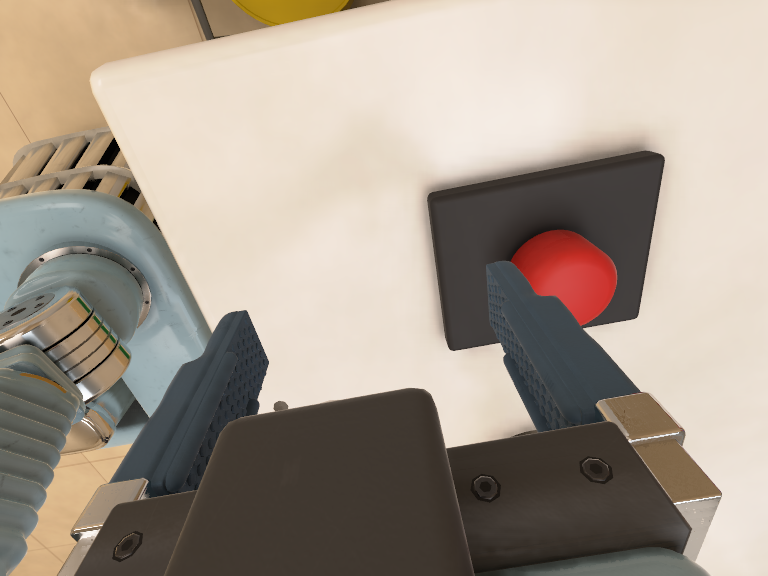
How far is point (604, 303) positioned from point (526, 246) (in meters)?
0.051

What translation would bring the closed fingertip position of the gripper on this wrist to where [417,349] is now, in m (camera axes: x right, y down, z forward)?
(0.030, 0.034, 0.127)

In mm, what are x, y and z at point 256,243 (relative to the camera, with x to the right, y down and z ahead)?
(-79, -28, 238)

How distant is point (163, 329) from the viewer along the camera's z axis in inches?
25.24

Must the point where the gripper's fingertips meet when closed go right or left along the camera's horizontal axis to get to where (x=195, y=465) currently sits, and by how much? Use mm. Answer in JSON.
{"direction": "left", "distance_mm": 45}

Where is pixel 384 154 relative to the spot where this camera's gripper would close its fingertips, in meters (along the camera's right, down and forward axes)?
(0.005, -0.086, 0.059)

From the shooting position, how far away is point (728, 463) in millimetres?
371

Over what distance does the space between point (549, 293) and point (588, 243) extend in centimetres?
3.4

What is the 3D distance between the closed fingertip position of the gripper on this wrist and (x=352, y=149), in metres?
0.106

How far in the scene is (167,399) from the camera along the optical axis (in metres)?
0.113

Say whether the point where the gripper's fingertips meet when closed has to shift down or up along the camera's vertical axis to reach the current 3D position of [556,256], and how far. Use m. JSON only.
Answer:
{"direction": "up", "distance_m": 0.027}

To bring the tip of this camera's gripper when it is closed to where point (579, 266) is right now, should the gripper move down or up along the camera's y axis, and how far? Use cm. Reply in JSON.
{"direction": "up", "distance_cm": 2.2}

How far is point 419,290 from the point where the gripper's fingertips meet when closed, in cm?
10.7

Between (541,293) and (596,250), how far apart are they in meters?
0.035

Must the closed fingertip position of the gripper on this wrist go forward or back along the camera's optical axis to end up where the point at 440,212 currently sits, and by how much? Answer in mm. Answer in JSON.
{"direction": "forward", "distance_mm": 58}

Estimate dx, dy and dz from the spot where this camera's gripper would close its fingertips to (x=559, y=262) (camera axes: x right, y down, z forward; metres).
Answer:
(0.094, -0.024, 0.039)

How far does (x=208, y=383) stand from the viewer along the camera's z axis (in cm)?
11.6

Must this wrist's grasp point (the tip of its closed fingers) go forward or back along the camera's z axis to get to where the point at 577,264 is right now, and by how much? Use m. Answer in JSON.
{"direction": "forward", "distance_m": 0.038}

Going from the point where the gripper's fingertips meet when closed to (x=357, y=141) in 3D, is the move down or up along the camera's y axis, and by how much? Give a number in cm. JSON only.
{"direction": "up", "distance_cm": 9.2}

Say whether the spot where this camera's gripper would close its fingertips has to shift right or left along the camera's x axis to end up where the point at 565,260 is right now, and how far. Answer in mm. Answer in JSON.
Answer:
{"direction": "right", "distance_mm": 97}
